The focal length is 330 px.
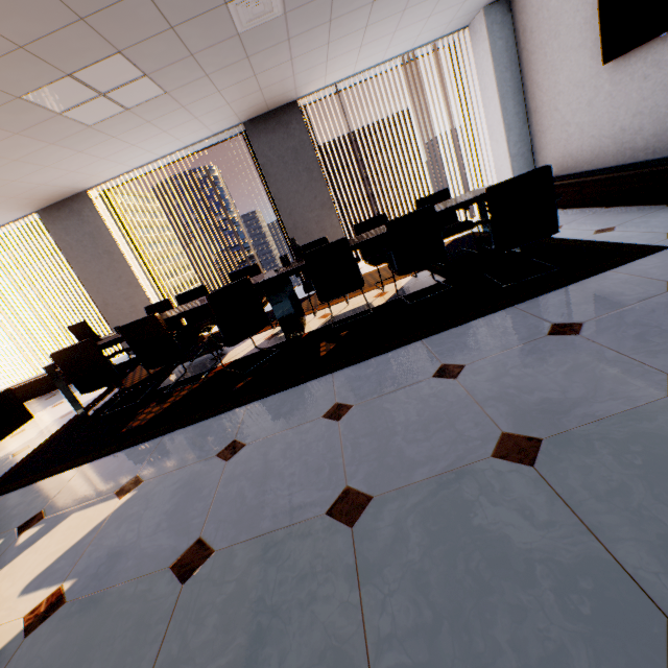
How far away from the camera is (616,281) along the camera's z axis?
2.36 meters

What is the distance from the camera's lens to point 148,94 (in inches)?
146

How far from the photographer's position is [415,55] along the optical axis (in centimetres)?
581

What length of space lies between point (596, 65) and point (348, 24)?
9.97 ft

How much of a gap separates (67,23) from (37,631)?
3.70 metres

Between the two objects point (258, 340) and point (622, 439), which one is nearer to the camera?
point (622, 439)

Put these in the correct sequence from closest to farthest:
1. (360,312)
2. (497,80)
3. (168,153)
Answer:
(360,312) < (497,80) < (168,153)

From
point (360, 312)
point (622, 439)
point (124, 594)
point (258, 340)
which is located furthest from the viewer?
point (258, 340)

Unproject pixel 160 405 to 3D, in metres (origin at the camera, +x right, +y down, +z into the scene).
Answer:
(-1.80, 0.74, 3.45)

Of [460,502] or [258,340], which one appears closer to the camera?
[460,502]

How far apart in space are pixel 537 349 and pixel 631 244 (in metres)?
1.74

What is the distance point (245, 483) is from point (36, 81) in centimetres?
375

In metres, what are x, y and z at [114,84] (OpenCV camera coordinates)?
(-2.16, -2.46, 3.29)

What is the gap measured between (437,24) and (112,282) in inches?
274

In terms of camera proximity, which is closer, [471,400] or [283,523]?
[283,523]

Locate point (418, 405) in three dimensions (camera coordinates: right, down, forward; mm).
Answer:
(479, 408, 1905)

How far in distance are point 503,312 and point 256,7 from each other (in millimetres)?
3455

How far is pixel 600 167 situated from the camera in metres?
4.50

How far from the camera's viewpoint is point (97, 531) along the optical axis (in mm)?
1930

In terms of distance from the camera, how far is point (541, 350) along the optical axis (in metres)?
1.95

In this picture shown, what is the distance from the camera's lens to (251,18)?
10.3 ft

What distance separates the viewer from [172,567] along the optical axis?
1494 millimetres

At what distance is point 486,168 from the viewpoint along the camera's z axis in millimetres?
6422
